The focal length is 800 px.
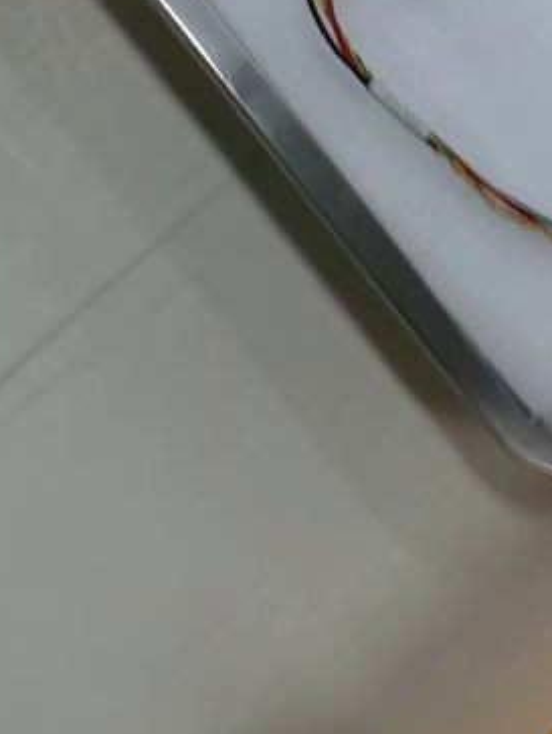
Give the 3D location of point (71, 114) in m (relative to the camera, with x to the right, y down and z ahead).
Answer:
(-0.062, -0.077, 0.258)

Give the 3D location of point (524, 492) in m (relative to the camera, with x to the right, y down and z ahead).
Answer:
(0.088, 0.044, 0.275)

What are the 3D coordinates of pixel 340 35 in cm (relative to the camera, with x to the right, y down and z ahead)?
(2.1, -10.7, 27.1)

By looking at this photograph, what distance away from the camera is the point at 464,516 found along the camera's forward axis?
0.27 meters

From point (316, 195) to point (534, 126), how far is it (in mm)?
85

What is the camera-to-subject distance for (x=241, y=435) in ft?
0.85

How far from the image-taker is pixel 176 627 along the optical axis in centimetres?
25.2

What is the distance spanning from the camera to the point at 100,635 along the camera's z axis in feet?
0.81

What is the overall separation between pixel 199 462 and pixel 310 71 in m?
0.13

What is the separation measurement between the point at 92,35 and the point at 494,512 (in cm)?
20.2

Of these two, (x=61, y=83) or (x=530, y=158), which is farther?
(x=530, y=158)

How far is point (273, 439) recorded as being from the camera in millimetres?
262

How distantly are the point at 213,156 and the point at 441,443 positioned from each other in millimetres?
120

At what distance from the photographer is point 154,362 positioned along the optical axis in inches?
10.07

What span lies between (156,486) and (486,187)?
150 mm

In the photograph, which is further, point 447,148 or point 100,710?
point 447,148

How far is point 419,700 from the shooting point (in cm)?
26.5

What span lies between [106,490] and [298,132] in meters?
0.13

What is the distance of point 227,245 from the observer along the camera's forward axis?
263 mm

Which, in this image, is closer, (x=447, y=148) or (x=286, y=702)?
(x=286, y=702)

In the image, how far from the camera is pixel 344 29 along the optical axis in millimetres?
271
